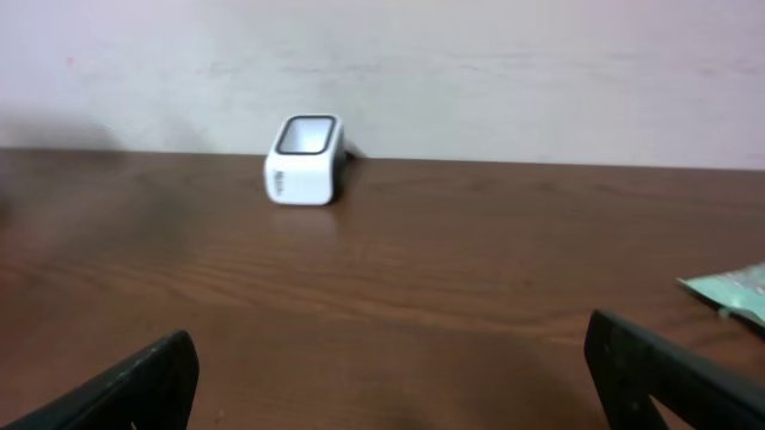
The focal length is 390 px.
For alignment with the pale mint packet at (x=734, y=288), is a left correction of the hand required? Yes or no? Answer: no
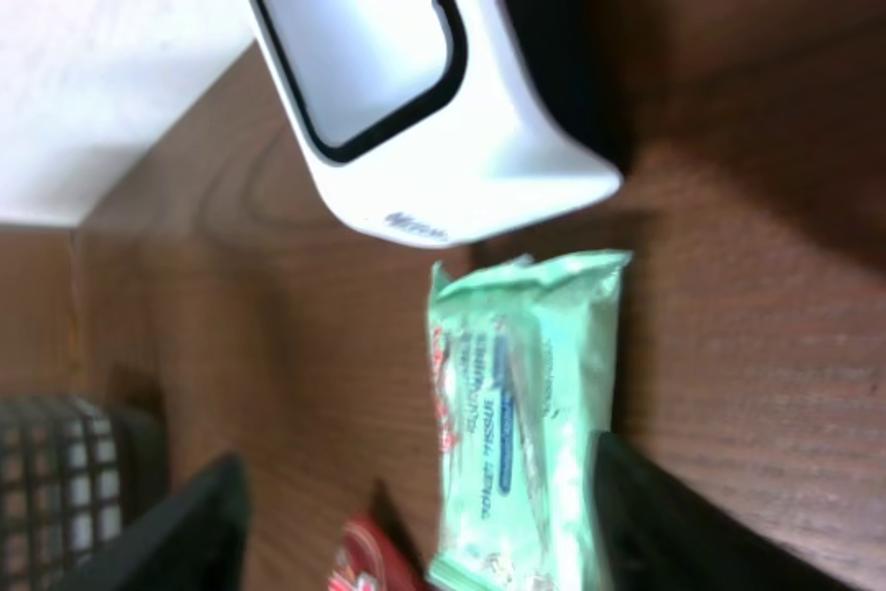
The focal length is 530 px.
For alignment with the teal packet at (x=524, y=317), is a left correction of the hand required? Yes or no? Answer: no
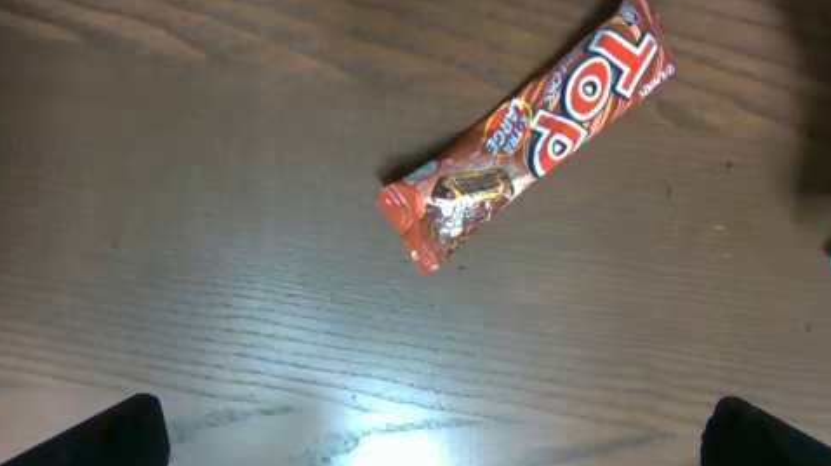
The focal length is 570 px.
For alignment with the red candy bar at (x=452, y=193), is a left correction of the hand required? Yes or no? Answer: no
